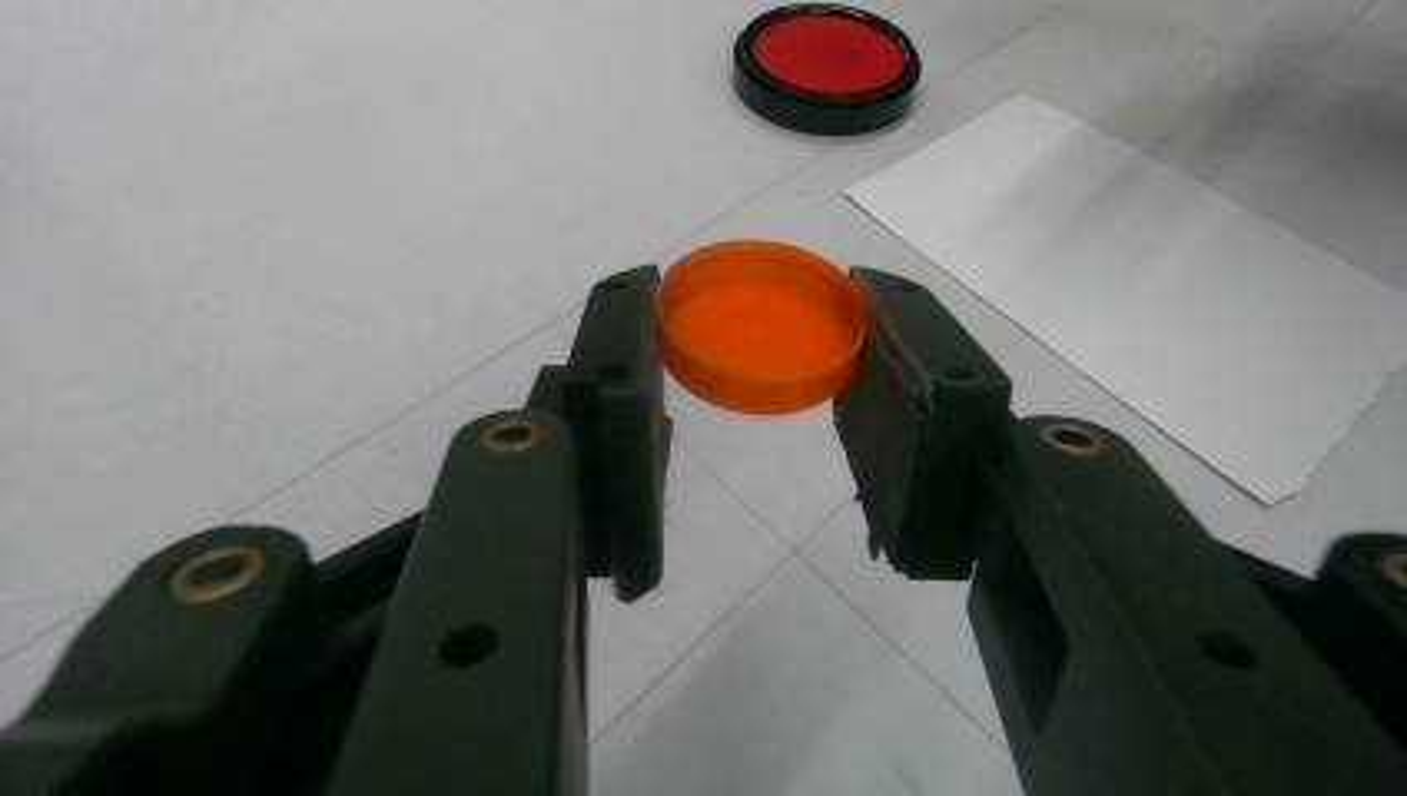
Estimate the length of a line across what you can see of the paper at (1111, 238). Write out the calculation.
Actual size ≈ 14.7 cm
Edge pixels: (960, 129), (1353, 413)
Size in the image = √((1353 − 960)² + (413 − 129)²) = 485 px
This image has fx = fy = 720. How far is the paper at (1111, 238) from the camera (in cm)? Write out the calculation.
Depth = focal length × actual size ÷ size in the image = 720 × 14.7 ÷ 485 = 21.8 cm
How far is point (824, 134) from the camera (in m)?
0.255
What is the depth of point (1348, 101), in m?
0.283
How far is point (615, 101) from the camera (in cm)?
26.4
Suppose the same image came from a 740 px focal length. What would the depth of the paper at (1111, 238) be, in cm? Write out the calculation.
Depth = focal length × actual size ÷ size in the image = 740 × 14.7 ÷ 485 = 22.4 cm
